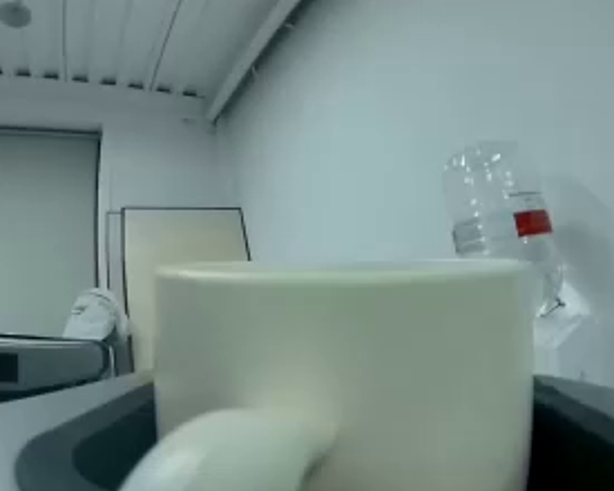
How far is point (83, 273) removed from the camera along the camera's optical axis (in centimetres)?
231.6

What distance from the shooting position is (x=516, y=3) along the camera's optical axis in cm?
82.5

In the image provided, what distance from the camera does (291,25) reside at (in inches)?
78.25

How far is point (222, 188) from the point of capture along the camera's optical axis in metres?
2.871

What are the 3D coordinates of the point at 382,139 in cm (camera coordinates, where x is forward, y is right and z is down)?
(139.6, 32.9, -46.2)

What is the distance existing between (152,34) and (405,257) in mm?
2308

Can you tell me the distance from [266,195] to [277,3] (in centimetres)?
125.4

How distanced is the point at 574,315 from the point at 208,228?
2.362m

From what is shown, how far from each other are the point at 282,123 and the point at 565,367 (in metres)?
1.997

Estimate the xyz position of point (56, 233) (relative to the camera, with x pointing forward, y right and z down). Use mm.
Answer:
(2278, -1886, -52)

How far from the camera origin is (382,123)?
1391 millimetres

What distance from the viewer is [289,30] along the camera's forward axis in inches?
79.71

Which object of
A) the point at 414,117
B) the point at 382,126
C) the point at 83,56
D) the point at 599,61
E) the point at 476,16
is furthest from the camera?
the point at 83,56

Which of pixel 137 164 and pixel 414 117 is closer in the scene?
pixel 414 117

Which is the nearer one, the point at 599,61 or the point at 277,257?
the point at 599,61

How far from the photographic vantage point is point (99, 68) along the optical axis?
2299mm

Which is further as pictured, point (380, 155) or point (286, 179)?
point (286, 179)

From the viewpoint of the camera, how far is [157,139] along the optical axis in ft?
8.845

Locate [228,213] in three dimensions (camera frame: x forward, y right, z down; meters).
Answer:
(2.674, -0.627, -0.252)

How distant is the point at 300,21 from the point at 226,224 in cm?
158.3

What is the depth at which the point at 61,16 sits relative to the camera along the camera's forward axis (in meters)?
1.709

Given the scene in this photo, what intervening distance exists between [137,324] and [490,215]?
2.147m

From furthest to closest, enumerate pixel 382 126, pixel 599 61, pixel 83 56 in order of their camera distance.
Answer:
pixel 83 56
pixel 382 126
pixel 599 61
